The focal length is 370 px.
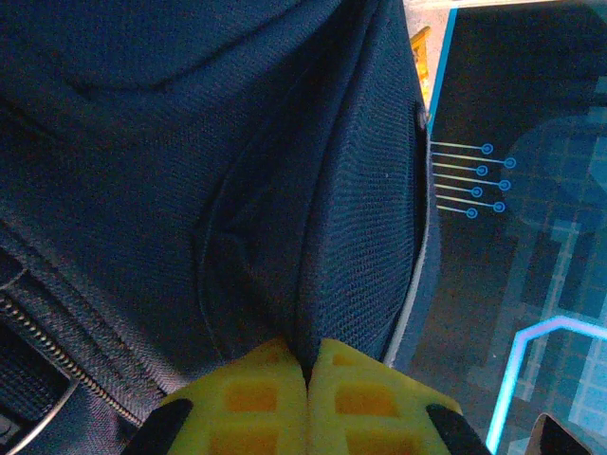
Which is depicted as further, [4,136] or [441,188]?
[441,188]

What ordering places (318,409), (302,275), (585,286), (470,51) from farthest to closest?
(470,51)
(585,286)
(302,275)
(318,409)

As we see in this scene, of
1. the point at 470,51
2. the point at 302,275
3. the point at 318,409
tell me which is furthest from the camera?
the point at 470,51

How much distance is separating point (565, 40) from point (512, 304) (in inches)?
16.66

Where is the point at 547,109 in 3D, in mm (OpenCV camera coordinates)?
(386, -186, 577)

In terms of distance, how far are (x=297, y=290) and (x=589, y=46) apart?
2.278 ft

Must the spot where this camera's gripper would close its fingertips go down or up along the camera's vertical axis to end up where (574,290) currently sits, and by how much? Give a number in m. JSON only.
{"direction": "down", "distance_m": 0.064}

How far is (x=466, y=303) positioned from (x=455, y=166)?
0.243 m

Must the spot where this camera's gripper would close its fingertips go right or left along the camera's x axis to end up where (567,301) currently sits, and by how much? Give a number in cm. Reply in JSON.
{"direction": "right", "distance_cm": 41.0}

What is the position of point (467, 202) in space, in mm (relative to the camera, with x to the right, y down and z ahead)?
(285, -43, 641)

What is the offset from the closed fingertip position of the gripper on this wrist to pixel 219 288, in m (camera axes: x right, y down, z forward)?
(-0.025, -0.017, 0.010)

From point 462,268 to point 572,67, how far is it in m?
0.355

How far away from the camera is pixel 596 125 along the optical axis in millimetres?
547

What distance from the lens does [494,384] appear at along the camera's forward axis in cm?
62.5

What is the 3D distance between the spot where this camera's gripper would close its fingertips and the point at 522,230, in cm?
62.0

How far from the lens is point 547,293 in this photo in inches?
22.93

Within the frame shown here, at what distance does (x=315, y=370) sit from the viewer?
73 mm

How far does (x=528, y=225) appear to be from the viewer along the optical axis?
59.4cm

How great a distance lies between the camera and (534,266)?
1.941 feet

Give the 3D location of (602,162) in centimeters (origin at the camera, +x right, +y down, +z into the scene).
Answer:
(44.6, -9.6, 54.3)

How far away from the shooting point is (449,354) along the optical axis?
0.664 metres

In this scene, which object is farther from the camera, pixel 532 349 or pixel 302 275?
pixel 532 349

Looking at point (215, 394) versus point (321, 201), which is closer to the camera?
point (215, 394)

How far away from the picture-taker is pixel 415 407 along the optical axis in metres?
0.062

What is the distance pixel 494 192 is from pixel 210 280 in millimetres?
627

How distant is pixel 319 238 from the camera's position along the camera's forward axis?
3.35 inches

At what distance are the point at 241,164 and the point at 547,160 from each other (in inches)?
24.87
